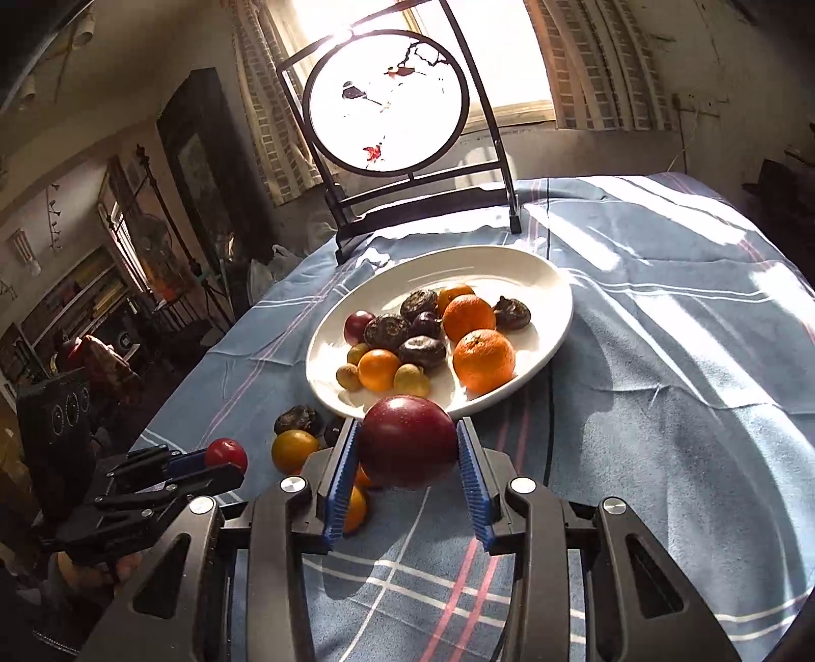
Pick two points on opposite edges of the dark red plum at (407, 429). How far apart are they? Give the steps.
Physical span ≈ 3.7 cm
Endpoints: (407, 395), (407, 488)
Span in the image = 488 - 395 = 93 px
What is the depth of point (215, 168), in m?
1.25
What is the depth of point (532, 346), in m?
0.24
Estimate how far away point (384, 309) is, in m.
0.37
